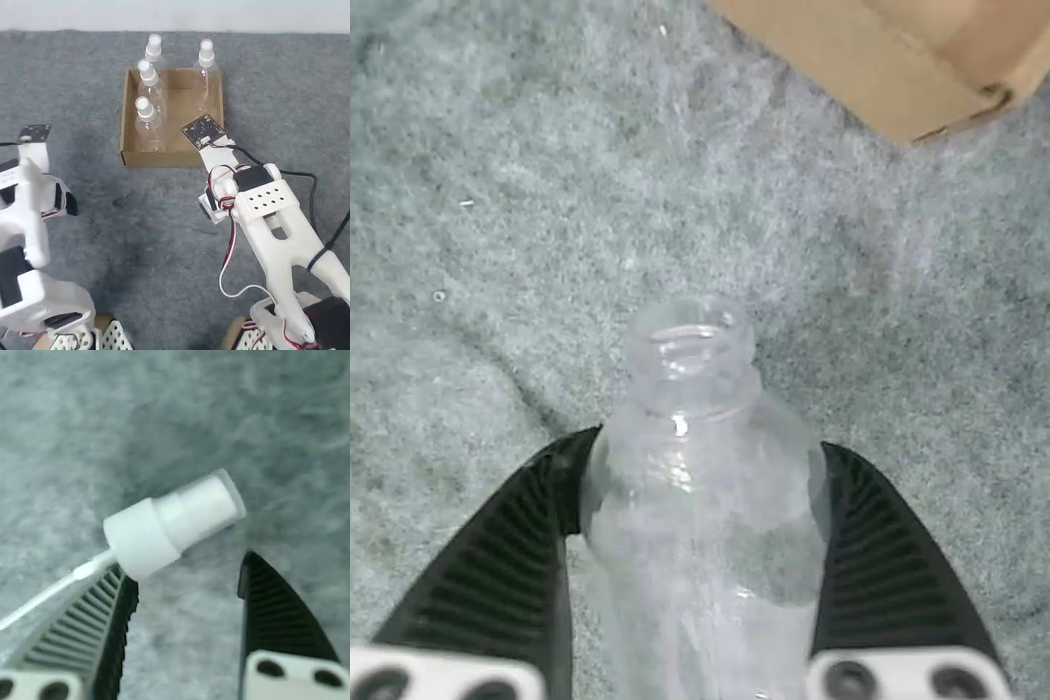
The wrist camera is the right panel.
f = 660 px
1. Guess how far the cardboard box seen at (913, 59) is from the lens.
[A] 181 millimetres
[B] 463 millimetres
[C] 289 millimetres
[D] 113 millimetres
[D] 113 millimetres
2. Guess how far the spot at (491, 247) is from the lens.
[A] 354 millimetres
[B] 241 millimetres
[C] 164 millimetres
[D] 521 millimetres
[C] 164 millimetres
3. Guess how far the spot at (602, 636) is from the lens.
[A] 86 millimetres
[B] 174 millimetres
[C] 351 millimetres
[B] 174 millimetres
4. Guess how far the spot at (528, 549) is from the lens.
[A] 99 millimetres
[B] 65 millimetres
[A] 99 millimetres
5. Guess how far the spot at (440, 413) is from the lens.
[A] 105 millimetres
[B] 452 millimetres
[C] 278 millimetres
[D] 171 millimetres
[D] 171 millimetres
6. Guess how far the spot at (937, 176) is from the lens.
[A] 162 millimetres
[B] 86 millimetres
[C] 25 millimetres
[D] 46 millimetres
[A] 162 millimetres
